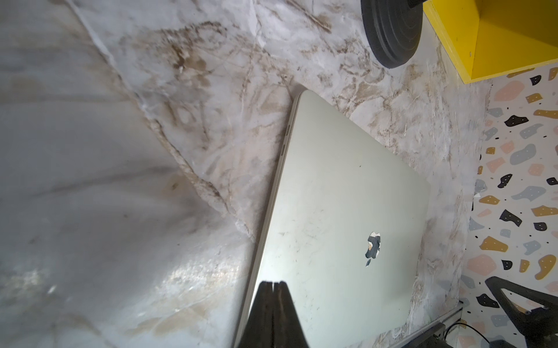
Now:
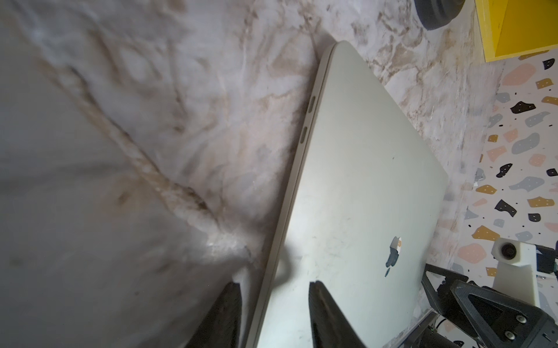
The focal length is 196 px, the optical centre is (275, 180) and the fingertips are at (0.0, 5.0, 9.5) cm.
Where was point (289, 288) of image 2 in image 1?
[275, 255]
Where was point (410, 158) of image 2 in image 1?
[380, 167]
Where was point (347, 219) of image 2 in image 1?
[320, 210]
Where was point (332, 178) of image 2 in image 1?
[306, 179]
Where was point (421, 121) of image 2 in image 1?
[394, 137]
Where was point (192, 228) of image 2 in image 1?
[211, 208]
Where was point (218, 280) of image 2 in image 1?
[226, 244]
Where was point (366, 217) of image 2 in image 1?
[340, 211]
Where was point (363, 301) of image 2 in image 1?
[345, 283]
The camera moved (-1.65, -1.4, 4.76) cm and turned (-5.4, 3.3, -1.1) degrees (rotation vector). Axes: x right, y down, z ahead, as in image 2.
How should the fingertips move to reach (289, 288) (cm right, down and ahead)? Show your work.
Same point in image 1: (275, 255)
Lens distortion: small
With the camera's turn undone = (275, 255) rotated by (5.4, -3.3, 1.1) degrees = (263, 234)
Disparity in y = 234 - 288 = -54 px
Pixels from centre = 234 - 180 = 54 px
Depth = (focal length · move down - pixels from centre · move ahead) / disparity = (196 · (-1.4) - 54 · 4.76) / (-54) = (-274.4 - 257.04) / (-54) = -531.44 / (-54) = 9.8 cm
Right of the camera ≈ 0.7 cm
Down from the camera ≈ 5.1 cm
From the fingertips = (right, down, depth) - fingertips = (0.7, 5.1, 9.8) - (0.0, 5.0, 9.5) = (0.7, 0.1, 0.3) cm
Between the fingers? yes
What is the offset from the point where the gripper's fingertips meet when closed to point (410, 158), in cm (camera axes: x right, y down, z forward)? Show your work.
Same point in image 1: (380, 167)
Lens distortion: small
With the camera's turn undone = (380, 167) rotated by (5.4, -3.3, 1.1) degrees = (367, 151)
Disparity in x = 367 - 410 = -43 px
Pixels from centre = 367 - 275 = 92 px
Depth = (focal length · move right - pixels from centre · move ahead) / disparity = (196 · (-1.65) - 92 · 4.76) / (-43) = (-323.4 - 437.92) / (-43) = -761.32 / (-43) = 17.7 cm
Right of the camera = (x - centre x) · depth / focal length = (410 - 275) · 17.7 / 196 = 12.2 cm
Down from the camera = (y - centre y) · depth / focal length = (158 - 180) · 17.7 / 196 = -2.0 cm
From the fingertips = (right, down, depth) - fingertips = (12.2, -2.0, 17.7) - (0.0, 5.0, 9.5) = (12.2, -7.0, 8.2) cm
Between the fingers? no
